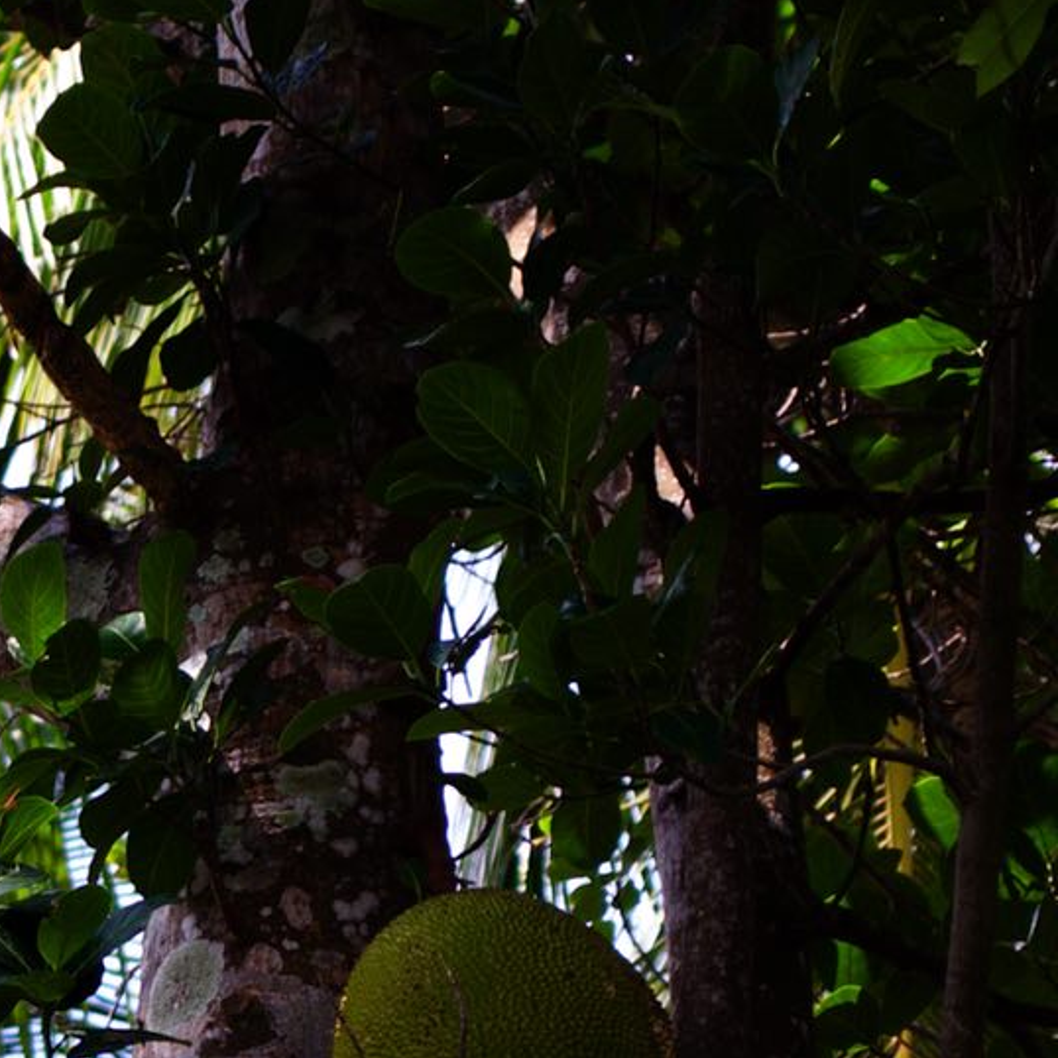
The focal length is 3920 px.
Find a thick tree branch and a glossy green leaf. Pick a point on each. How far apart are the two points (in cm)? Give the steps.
Thick tree branch: pixel (972, 858), depth ≈ 287.8 cm
Glossy green leaf: pixel (899, 352), depth ≈ 339.1 cm
Gap in the image plane ≈ 44.1 cm
Depth gap = 339.1 − 287.8 = 51.3 cm
Total distance = √(gap in the image plane² + depth gap²) = √(44.1² + 51.3²) = 67.6 cm
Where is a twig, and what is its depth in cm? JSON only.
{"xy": [73, 364], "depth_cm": 329.1}
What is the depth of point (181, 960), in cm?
325.5
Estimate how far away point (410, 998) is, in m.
3.034
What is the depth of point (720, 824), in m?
3.163
